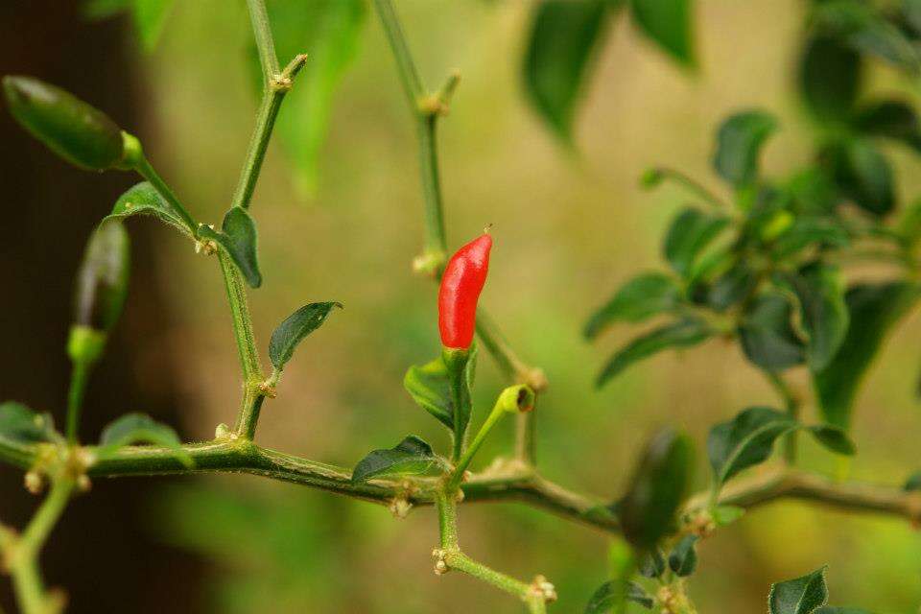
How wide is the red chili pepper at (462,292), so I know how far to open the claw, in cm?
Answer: 0.7 centimetres wide.
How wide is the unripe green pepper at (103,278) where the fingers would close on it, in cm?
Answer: Probably around 0.9 centimetres.
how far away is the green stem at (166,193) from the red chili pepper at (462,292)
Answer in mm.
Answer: My estimate is 60 millimetres.
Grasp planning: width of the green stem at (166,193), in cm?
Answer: Best guess: 0.2 centimetres.
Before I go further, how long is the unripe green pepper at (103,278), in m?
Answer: Best guess, 0.019 metres.
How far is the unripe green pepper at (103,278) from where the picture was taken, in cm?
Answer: Looks like 24.9 centimetres.
